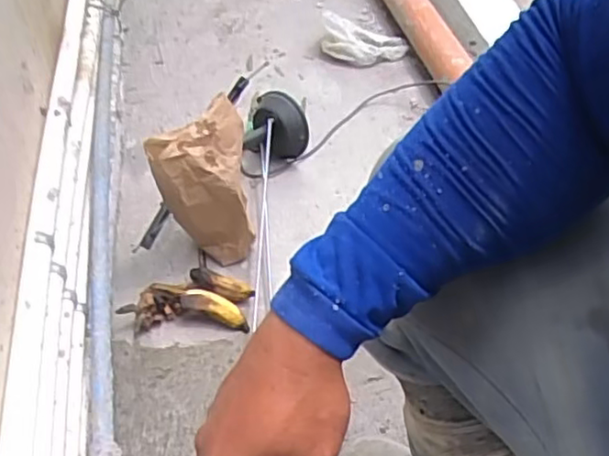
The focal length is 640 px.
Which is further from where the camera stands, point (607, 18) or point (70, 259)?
point (70, 259)

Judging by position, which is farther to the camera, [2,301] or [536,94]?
[2,301]

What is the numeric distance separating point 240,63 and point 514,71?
41.55 inches

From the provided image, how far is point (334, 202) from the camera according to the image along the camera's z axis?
1.098 m

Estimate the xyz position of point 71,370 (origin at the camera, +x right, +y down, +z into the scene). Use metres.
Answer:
(-0.239, 0.149, 0.685)

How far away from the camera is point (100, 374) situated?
69.7cm

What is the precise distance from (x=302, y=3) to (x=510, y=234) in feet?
4.051

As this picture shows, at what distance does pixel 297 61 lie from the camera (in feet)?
4.405

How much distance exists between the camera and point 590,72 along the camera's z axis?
325 mm

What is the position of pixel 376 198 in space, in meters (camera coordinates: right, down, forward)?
(0.044, -0.017, 0.382)

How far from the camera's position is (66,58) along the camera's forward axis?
0.936m

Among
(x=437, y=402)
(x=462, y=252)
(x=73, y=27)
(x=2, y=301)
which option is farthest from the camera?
(x=73, y=27)

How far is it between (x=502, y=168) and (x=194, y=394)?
604mm

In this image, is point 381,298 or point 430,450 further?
point 430,450

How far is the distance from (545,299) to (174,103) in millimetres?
972

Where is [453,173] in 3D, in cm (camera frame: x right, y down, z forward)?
(8.6, -3.1, 36.5)

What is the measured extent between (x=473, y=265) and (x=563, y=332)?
0.078 m

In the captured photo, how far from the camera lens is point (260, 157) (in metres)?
1.134

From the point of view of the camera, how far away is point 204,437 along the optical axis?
1.269ft

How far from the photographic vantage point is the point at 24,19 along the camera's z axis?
79.5 centimetres

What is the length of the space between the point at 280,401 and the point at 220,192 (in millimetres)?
570

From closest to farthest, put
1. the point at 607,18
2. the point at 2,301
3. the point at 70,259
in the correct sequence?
the point at 607,18, the point at 2,301, the point at 70,259

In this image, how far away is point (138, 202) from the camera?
108.6 cm
